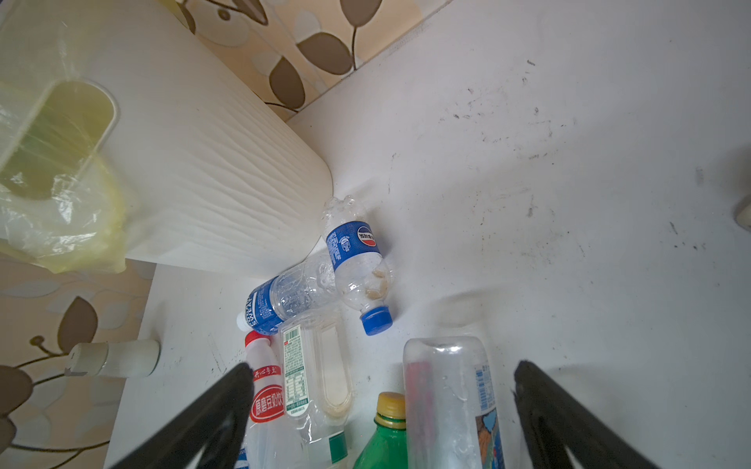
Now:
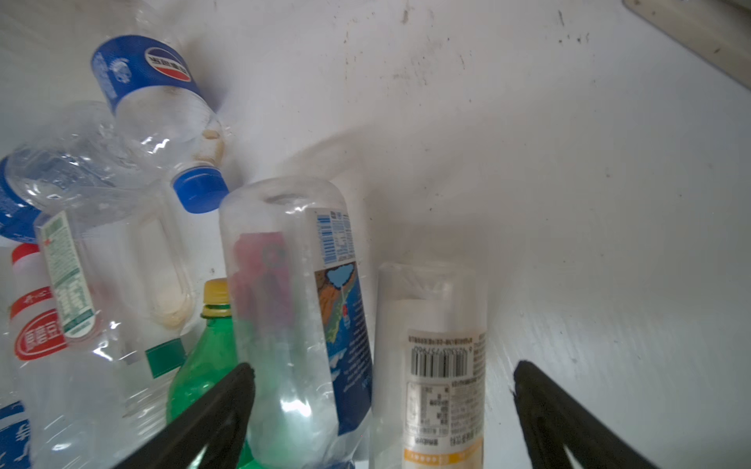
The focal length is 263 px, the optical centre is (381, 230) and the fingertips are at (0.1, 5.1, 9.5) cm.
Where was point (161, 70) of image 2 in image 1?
[364, 241]
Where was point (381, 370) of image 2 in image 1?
out of view
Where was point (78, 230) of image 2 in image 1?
[303, 338]
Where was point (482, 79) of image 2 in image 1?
[602, 267]
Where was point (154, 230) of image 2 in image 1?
[331, 336]
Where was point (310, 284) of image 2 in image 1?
[471, 426]
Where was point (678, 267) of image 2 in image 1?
out of view
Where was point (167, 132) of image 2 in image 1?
[361, 279]
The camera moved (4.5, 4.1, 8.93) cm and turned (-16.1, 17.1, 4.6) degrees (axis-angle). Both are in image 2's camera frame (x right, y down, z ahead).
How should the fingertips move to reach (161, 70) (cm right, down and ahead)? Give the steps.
Same point in image 1: (364, 241)
Lens distortion: small
Corrected for the turn = (364, 241) rotated by (16.1, -17.1, -4.6) degrees = (277, 168)
Disparity in x = 277 − 161 = 116 px
Pixels from centre = 277 − 381 = -104 px
Depth = (focal length × move right − pixels from centre × move ahead) / disparity = (263 × 4.5 − (-104) × 8.93) / 116 = (1183.5 − (-928.72)) / 116 = 2112.22 / 116 = 18.2 cm
Right of the camera ≈ -15.3 cm
Down from the camera ≈ -10.3 cm
Offset = (right, down, depth) − fingertips = (-15.3, -10.3, 18.2) − (0.1, 5.1, 9.5) = (-15.4, -15.4, 8.7) cm
Between the fingers? no
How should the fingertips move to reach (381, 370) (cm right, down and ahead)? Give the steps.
Same point in image 1: out of view, so can't triangulate
Depth by eye ≈ 13.1 cm
Right of the camera ≈ 0.0 cm
Down from the camera ≈ 6.5 cm
Offset = (right, down, depth) − fingertips = (0.0, 6.5, 13.1) − (0.1, 5.1, 9.5) = (-0.1, 1.4, 3.6) cm
Between the fingers? no
